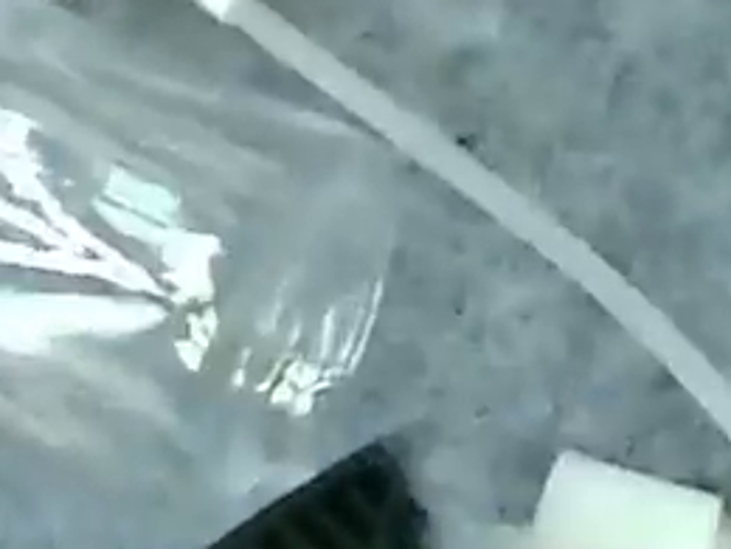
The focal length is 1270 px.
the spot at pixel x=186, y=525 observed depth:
16.3 centimeters
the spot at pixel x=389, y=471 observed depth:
12.5 centimeters
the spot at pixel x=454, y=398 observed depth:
13.7 centimeters
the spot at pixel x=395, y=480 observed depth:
12.5 centimeters
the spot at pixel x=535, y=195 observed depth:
12.3 centimeters
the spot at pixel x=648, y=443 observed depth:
12.8 centimeters
